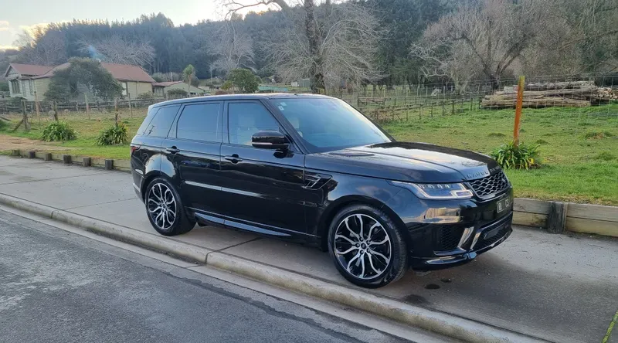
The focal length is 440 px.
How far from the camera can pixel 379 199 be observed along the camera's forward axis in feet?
12.5

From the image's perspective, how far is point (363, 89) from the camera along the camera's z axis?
25.8 m

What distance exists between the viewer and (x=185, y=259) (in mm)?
5203

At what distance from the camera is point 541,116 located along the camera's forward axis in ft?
61.8

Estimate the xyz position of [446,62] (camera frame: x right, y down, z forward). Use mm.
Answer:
(14416, -11427, 45844)

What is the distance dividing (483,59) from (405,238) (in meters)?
40.6

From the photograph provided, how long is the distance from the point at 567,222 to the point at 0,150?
1875cm

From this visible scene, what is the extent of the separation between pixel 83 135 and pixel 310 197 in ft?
69.5

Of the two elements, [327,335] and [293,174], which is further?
[293,174]

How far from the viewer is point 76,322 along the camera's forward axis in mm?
3645

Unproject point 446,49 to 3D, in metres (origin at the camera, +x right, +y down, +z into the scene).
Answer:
(15.09, -13.47, 48.25)

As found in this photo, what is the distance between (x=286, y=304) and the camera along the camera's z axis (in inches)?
156

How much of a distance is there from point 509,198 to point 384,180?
1.37 meters

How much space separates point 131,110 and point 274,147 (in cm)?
3252

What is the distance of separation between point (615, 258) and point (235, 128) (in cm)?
434

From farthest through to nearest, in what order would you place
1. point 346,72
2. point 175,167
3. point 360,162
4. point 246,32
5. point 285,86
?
point 246,32 → point 285,86 → point 346,72 → point 175,167 → point 360,162

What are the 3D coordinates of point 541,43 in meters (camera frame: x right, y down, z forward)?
(16.50, -9.06, 31.06)

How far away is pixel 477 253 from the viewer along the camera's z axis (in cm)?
386

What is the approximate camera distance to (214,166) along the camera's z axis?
5.10m

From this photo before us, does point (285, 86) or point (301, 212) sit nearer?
point (301, 212)

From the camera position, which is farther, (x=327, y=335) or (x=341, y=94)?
(x=341, y=94)

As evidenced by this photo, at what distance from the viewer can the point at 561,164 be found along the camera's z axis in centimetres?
847

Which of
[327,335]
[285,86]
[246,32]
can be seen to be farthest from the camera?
[246,32]
